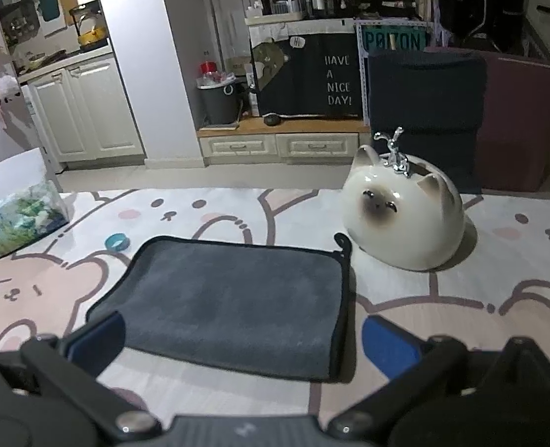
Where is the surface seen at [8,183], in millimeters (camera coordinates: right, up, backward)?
(-505, 80, -564)

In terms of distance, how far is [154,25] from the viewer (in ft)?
5.986

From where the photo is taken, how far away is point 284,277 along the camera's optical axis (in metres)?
0.444

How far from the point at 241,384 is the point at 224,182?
190.0 cm

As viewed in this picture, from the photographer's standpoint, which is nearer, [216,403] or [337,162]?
[216,403]

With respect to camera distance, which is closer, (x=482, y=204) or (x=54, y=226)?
(x=482, y=204)

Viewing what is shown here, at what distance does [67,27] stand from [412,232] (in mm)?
3096

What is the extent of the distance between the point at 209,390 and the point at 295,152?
1.938 metres

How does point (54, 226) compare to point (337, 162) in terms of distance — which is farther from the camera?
point (337, 162)

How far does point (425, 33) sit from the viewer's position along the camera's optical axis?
1.615 m

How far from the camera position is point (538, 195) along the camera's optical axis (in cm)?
169.5

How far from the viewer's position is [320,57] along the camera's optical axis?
1.874 meters

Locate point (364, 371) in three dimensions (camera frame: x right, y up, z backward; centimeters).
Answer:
(9.1, -14.6, -33.7)

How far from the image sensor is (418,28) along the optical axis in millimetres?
1612

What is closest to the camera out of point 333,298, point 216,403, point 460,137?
point 216,403

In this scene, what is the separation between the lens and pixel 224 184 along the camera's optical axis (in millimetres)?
2150

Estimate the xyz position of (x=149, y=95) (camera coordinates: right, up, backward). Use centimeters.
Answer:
(-77.7, 81.4, -212.5)

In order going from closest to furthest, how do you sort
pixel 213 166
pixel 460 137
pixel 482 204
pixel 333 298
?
pixel 333 298
pixel 482 204
pixel 460 137
pixel 213 166

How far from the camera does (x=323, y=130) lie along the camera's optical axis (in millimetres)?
2050

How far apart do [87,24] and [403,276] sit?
2727 mm

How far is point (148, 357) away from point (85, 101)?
243.7cm

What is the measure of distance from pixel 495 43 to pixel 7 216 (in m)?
2.078

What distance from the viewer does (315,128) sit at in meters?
2.083
